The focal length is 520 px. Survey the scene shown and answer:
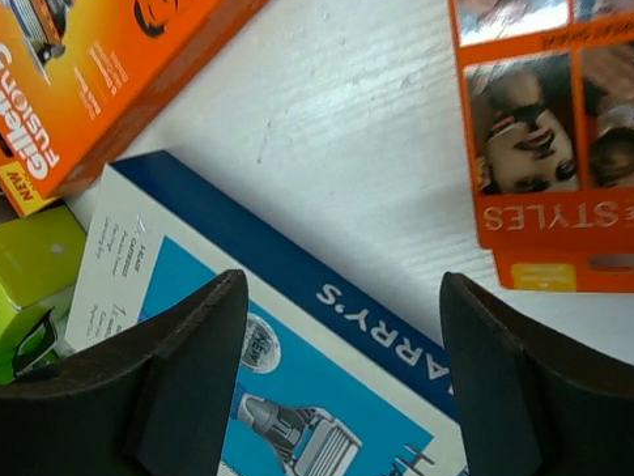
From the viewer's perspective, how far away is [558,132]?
0.142 m

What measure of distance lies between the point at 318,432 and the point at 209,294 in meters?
0.113

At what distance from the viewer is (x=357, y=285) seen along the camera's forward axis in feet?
0.723

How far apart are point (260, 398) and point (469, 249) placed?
0.352 ft

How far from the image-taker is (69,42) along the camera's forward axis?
0.731ft

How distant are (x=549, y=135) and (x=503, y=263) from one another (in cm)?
5.2

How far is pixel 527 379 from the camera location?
7.4cm

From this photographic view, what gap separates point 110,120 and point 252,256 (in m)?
0.088

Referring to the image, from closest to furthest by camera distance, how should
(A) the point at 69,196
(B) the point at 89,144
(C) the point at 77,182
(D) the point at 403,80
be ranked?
(D) the point at 403,80, (B) the point at 89,144, (C) the point at 77,182, (A) the point at 69,196

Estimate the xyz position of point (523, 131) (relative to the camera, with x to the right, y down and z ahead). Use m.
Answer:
(0.061, -0.031, 0.147)

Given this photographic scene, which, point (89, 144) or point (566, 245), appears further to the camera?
point (89, 144)

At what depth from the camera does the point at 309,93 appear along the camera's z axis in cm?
20.4

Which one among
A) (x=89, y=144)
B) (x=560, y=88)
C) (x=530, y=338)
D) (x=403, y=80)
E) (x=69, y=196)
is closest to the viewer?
(x=530, y=338)

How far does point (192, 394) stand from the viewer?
103mm

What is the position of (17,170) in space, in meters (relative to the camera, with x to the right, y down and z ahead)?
(-0.156, -0.035, 0.273)

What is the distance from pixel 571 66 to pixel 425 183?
2.76 inches

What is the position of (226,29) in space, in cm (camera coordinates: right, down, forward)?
(-3.6, -8.3, 20.2)

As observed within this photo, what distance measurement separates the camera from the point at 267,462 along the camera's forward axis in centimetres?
23.3

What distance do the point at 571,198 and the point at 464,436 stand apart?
3.02 inches

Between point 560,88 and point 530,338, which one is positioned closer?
point 530,338

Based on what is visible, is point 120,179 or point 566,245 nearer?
point 566,245

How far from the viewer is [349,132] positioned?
0.201 meters

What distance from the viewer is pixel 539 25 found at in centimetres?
13.6
